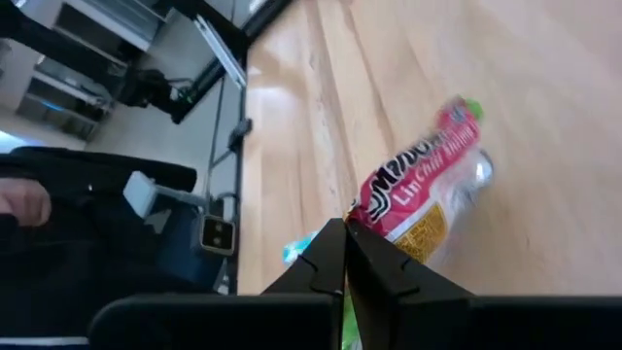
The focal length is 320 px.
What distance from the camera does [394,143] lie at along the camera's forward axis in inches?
11.19

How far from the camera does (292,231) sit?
33.6 centimetres

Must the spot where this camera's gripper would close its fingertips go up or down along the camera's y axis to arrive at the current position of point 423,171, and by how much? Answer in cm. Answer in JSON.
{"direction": "up", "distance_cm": 2.1}

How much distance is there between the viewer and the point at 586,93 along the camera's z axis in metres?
0.19

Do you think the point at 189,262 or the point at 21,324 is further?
the point at 189,262

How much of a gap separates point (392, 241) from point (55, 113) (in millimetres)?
5973

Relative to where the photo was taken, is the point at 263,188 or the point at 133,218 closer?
the point at 263,188

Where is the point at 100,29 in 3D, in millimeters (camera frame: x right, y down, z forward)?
(-3480, -2440, 5113)

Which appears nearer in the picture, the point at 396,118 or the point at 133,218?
the point at 396,118

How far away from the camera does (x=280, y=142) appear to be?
42.4 centimetres

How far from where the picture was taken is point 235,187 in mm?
463

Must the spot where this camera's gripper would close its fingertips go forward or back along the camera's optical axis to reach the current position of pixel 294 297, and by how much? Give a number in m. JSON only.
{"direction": "back", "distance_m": 0.073}

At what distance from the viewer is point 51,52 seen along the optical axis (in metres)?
0.60

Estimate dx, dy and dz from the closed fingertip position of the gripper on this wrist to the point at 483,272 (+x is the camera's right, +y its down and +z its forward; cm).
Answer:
(9.6, 4.0, 8.5)

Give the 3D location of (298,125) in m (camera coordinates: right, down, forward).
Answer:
(-0.017, -0.067, 0.407)

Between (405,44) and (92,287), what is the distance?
63.8 centimetres

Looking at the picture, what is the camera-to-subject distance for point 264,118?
48.4 cm

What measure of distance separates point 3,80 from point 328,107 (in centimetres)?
586.1

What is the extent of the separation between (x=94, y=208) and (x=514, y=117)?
4.223 ft

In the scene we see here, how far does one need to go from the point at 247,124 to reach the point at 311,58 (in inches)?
5.64

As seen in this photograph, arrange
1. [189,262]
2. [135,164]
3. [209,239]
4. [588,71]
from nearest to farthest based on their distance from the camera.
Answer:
[588,71], [209,239], [189,262], [135,164]

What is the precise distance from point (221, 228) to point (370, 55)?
10.75 inches

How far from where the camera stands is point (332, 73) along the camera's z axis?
39.9cm

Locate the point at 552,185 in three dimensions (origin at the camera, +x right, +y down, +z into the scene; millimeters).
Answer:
(144, 4, 186)

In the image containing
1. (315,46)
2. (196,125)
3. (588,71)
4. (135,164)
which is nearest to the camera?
(588,71)

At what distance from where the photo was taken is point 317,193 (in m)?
0.33

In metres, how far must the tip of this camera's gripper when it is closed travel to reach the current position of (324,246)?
0.03
